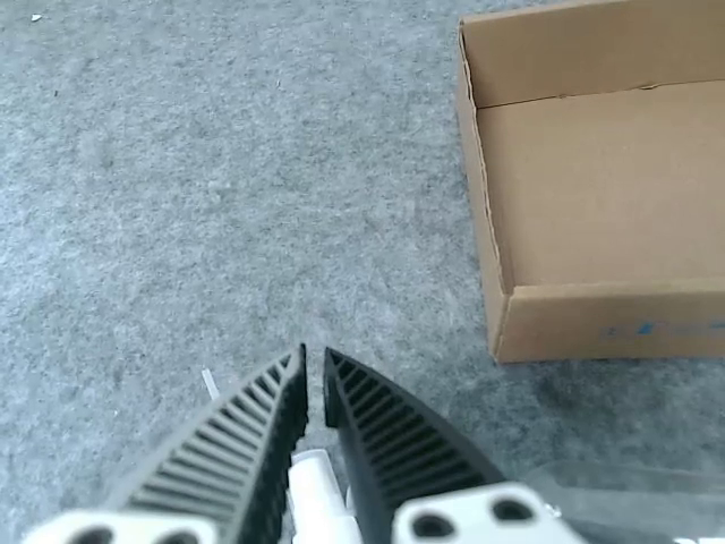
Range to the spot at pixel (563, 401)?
19.3 centimeters
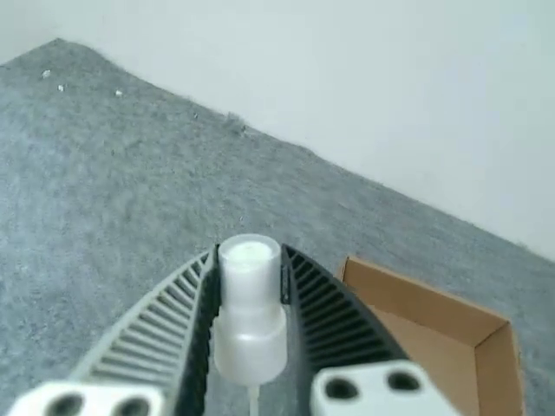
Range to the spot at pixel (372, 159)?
59.0 centimeters
